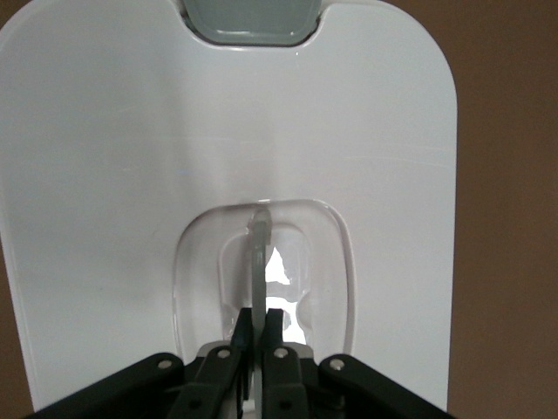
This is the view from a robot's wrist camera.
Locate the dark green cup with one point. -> I don't see the dark green cup anywhere in the frame.
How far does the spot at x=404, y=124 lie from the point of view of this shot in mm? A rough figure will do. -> Roughly 186 millimetres from the viewpoint.
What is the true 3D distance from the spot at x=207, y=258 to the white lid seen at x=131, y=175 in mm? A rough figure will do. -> Just about 54 millimetres.
